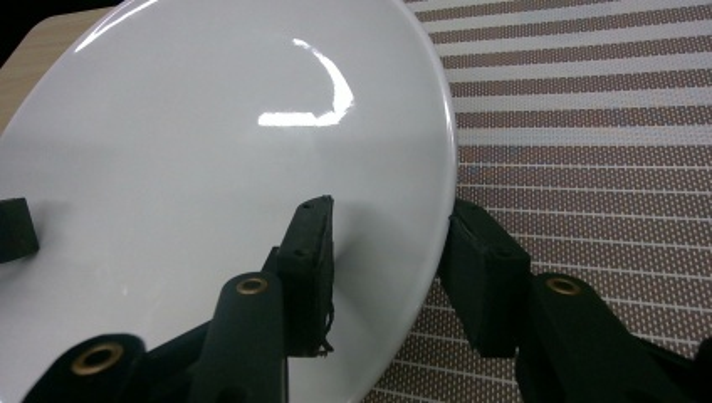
### How distant is the striped mat at <590, 126> from the point at <543, 44>? Tell me briefly.
Just about 6.3 cm.

### Compare the depth of the point at <209, 109> and the point at <353, 200>; which is closer to the camera? Tell me briefly.
The point at <353, 200>.

### How far does the camera sit from the point at <390, 128>? Tell me briefly.
Approximately 10.8 cm.

### How far away from the viewer does the striped mat at <590, 126> sit? Tell me briefly.
Depth: 18.5 cm.

### Could you estimate how far the point at <620, 143> is from the camera? Tell me briefly.
Roughly 17.7 cm.

### Please compute the straight-line distance between the point at <209, 109> and the point at <390, 128>. Tell me briefly.
Best guess: 9.4 cm.

### How much is the distance from the point at <620, 143> to the point at <504, 346>? Answer in a sentence.
It comes to 15.4 cm.

